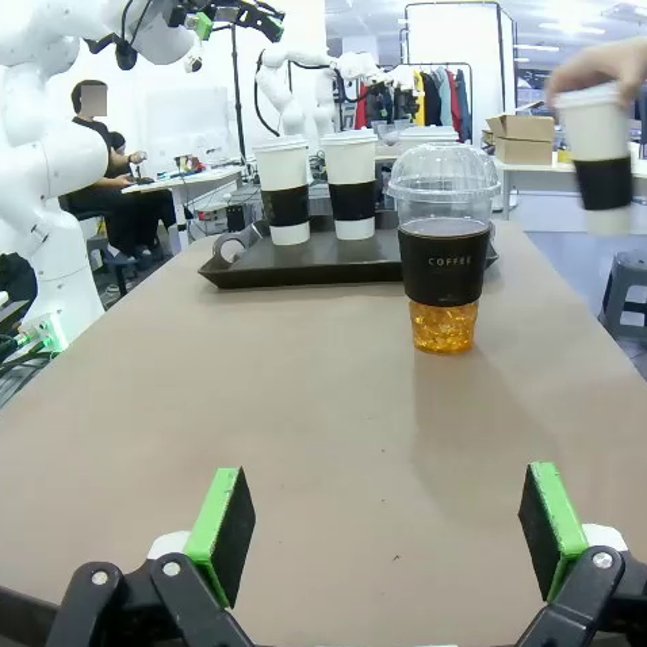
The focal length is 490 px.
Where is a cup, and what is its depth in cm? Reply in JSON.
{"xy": [282, 159], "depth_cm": 68.7}
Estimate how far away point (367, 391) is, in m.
0.384
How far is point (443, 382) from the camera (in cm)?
39.2
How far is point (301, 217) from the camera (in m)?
0.751
